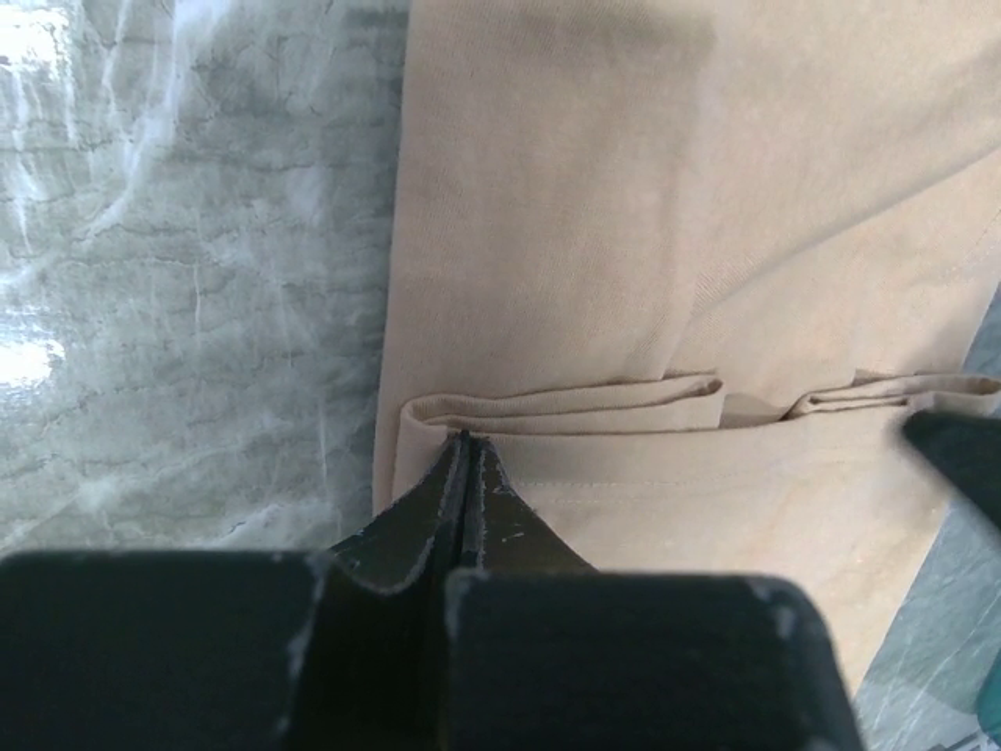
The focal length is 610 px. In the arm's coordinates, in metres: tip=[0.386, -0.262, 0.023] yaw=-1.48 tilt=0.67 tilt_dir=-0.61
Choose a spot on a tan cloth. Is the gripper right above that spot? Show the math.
Tan cloth: at (699, 227)
Where the gripper would land: (464, 442)
Gap right in the picture ≈ 0.059 m
Gap up in the picture ≈ 0.051 m
Picture right, in the arm's axes = (cos(yaw), sin(yaw)) = (cos(-1.48), sin(-1.48)) = (0.091, -0.996)
Picture up, in the arm's axes = (-sin(yaw), cos(yaw)) = (0.996, 0.091)
Move = gap right × picture right + gap up × picture up = 0.059 × (0.091, -0.996) + 0.051 × (0.996, 0.091) = (0.056, -0.054) m
Goal = tip + move = (0.386, -0.262) + (0.056, -0.054) = (0.442, -0.316) m
Length of the move = √(0.056² + (-0.054)²) = 0.078 m
Lined up (within 0.02 m)? 0.078 ≥ 0.02, so no
